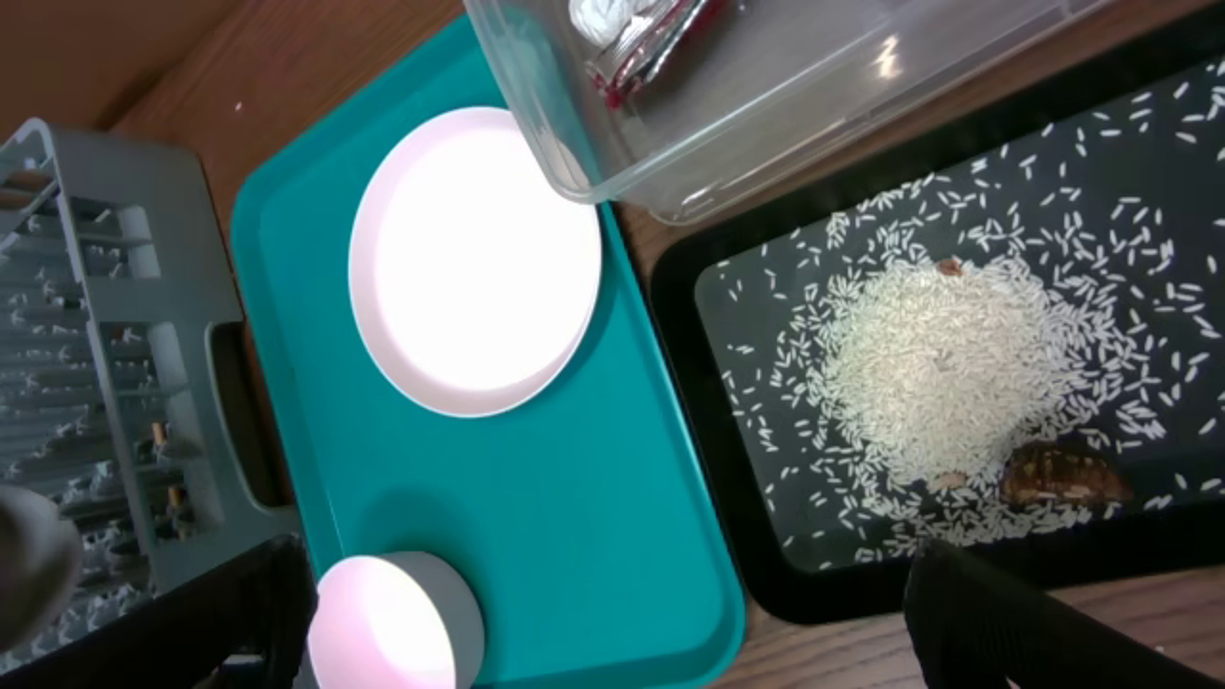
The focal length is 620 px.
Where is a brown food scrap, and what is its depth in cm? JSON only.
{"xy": [1057, 471], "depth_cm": 25.3}
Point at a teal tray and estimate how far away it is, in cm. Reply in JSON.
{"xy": [546, 494], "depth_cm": 37.7}
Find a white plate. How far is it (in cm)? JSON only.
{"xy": [473, 249], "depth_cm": 39.4}
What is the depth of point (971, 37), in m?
0.276
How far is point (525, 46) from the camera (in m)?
0.295
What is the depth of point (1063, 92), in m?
0.250
